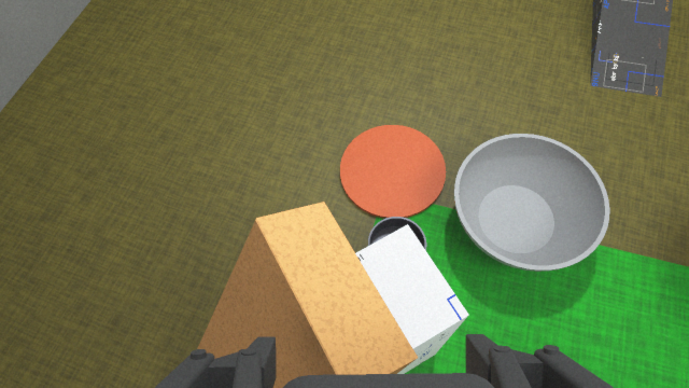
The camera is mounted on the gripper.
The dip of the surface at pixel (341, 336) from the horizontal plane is 29 degrees.
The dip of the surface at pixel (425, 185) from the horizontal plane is 0 degrees.
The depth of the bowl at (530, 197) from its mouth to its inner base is 4.1 cm.
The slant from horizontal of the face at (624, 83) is 16 degrees.
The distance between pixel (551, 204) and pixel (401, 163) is 13.3 cm.
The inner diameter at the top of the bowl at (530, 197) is 10.9 cm.
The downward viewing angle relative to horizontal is 64 degrees.
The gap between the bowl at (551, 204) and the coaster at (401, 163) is 2.6 cm.
